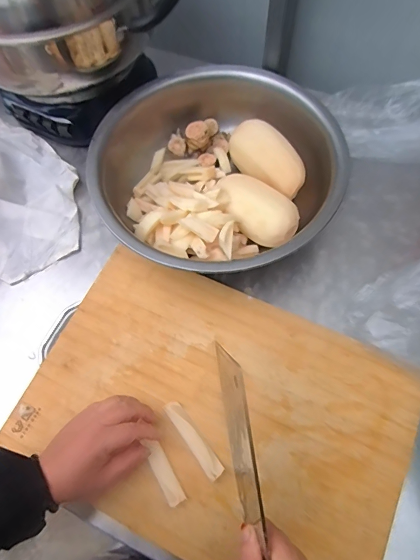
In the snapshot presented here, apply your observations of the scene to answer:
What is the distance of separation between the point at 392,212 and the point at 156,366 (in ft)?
1.43

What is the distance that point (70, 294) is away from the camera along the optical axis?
24.17 inches

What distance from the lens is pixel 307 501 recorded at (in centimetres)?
45.6

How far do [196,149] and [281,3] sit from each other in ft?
0.93

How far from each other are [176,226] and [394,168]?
0.38 meters

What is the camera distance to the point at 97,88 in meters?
0.64

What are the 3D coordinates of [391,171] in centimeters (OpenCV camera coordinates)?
(30.3, -18.2, 64.8)

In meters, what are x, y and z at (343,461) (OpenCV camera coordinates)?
(0.161, 0.218, 0.467)

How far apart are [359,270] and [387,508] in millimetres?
309

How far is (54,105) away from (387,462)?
727 millimetres

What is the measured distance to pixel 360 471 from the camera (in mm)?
461

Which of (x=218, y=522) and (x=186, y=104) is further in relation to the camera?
(x=186, y=104)

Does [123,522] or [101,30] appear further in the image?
[101,30]

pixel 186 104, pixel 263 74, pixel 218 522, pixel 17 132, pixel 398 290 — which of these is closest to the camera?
pixel 218 522

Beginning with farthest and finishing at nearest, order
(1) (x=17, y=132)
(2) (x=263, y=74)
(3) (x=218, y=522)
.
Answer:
(1) (x=17, y=132) > (2) (x=263, y=74) > (3) (x=218, y=522)

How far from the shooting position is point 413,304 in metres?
0.47

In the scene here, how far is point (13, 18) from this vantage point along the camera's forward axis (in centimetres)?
54.6

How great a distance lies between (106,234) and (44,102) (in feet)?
0.83

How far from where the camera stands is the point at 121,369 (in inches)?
20.54

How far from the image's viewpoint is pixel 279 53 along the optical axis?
0.74m

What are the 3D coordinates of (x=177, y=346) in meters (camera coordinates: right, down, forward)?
(-0.044, 0.090, 0.523)

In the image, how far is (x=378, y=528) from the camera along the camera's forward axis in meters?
0.44

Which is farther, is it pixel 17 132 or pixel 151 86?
pixel 17 132
